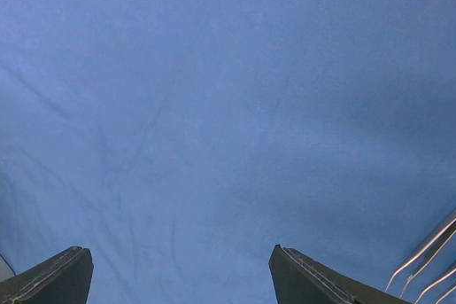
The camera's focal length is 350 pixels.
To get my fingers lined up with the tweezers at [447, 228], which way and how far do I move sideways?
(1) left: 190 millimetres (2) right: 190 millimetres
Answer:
2
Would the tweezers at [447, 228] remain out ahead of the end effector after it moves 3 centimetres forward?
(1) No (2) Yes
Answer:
2
